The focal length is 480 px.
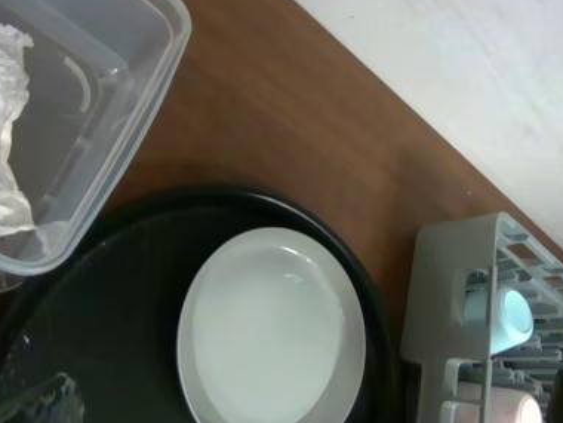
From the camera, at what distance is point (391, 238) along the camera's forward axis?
0.547 m

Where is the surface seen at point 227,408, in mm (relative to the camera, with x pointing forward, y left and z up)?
(370, 41, -152)

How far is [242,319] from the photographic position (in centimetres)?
39.7

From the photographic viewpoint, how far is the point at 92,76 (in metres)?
0.364

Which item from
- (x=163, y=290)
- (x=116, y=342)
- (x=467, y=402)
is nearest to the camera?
(x=116, y=342)

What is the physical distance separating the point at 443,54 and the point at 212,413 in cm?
44.4

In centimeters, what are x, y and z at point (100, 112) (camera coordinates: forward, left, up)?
(36.0, 13.0, 7.1)

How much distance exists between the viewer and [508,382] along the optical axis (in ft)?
1.551

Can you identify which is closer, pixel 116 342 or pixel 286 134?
pixel 116 342

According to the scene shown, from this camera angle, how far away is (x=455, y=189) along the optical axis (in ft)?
2.144

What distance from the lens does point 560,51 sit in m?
0.493

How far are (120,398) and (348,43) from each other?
44.2 cm

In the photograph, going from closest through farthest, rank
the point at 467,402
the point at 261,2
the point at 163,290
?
the point at 163,290
the point at 467,402
the point at 261,2

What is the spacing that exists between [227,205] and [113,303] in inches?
4.69

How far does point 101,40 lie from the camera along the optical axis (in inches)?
14.21

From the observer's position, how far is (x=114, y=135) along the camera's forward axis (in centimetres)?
33.2

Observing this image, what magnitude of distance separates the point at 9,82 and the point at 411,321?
424 mm

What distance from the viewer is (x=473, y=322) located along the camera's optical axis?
461 millimetres

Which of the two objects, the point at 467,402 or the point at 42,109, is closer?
the point at 42,109

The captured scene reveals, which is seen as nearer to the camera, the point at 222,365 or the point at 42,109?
the point at 42,109

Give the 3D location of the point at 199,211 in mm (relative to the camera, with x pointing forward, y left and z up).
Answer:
(394, 65, 0)

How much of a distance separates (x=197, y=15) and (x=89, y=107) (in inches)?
5.86

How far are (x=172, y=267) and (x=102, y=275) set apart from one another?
52 millimetres
